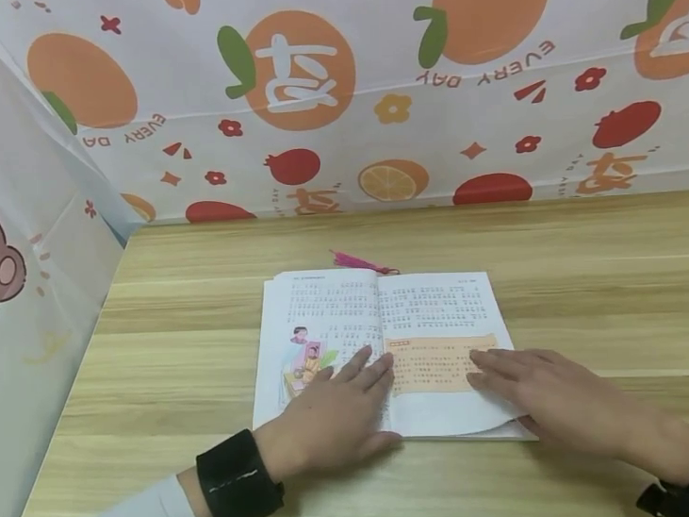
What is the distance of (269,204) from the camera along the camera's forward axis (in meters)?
0.67

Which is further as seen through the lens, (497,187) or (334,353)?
(497,187)

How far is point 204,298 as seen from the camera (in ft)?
1.93

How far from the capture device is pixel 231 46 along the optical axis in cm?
43.2

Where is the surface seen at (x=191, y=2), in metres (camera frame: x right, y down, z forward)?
(-0.143, -0.269, 0.390)

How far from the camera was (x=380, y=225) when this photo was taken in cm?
70.2

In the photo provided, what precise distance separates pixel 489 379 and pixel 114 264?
0.53 m

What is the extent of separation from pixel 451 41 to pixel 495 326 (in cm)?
35.3

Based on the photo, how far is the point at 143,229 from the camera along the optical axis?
27.03 inches

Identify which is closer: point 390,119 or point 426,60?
point 426,60

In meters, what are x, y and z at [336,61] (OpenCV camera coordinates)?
(-0.008, -0.233, 0.463)

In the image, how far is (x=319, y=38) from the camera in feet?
1.44

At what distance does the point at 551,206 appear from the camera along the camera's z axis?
2.320 ft

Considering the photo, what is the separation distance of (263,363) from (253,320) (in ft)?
0.22

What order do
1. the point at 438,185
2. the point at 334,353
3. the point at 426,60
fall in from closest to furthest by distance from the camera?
the point at 426,60 < the point at 334,353 < the point at 438,185

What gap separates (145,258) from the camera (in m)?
0.64

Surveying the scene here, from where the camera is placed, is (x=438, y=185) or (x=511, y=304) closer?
(x=511, y=304)

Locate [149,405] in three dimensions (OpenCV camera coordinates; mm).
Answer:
(-225, 189, 503)

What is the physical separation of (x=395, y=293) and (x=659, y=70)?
40.3 centimetres

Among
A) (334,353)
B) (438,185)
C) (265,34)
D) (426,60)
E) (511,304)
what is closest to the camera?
(265,34)

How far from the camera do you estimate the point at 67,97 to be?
46.2 cm

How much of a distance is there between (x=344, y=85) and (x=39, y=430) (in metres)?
0.54

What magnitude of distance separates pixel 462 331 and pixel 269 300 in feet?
0.78
